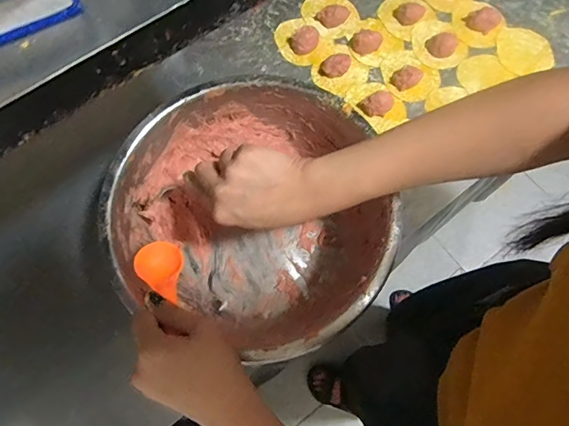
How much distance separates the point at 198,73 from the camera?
0.604 m

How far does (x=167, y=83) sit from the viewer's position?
591 mm

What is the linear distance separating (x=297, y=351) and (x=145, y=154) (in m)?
0.260

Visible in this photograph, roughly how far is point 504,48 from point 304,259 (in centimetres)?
42.3

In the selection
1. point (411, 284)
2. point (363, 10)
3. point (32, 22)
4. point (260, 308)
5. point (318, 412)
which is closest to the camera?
point (32, 22)

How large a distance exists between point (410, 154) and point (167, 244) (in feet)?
0.755

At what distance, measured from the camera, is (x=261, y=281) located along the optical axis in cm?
51.1

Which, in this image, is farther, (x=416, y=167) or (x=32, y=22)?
(x=416, y=167)

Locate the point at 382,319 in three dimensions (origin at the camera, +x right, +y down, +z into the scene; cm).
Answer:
(29.7, 32.5, 130.0)

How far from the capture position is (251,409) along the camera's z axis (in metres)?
0.313

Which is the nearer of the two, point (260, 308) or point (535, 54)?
point (260, 308)

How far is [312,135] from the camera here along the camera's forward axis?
50.7 centimetres

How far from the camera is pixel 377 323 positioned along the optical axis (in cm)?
131.5

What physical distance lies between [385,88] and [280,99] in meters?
0.198

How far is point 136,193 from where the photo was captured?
0.463 metres

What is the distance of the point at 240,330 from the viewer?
1.590ft

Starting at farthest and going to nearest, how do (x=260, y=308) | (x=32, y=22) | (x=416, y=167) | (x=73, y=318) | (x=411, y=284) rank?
(x=411, y=284) > (x=73, y=318) > (x=260, y=308) > (x=416, y=167) > (x=32, y=22)

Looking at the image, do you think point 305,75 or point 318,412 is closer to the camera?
point 305,75

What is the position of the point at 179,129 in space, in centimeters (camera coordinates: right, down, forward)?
(-11.9, -9.5, 48.6)

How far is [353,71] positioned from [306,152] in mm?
164

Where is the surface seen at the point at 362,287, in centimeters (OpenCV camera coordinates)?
(7.1, 6.8, 38.9)

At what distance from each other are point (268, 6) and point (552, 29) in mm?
417

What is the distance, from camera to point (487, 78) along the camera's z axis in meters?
0.599
